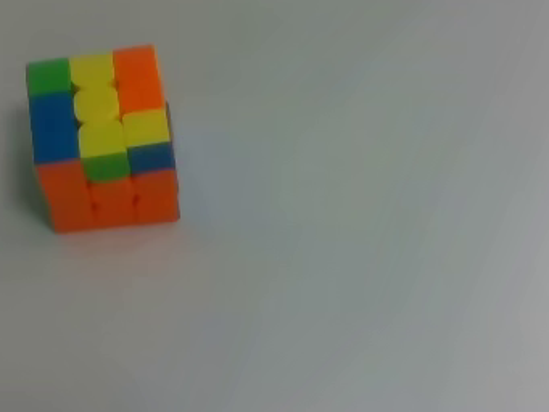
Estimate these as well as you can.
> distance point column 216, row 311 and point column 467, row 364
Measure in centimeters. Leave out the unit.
10.7
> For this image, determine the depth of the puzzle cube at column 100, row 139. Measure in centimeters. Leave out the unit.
40.2
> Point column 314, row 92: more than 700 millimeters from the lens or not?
nope
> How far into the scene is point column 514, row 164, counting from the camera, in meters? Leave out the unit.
0.464
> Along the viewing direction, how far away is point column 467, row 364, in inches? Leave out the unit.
16.1
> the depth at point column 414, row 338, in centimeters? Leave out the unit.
41.5
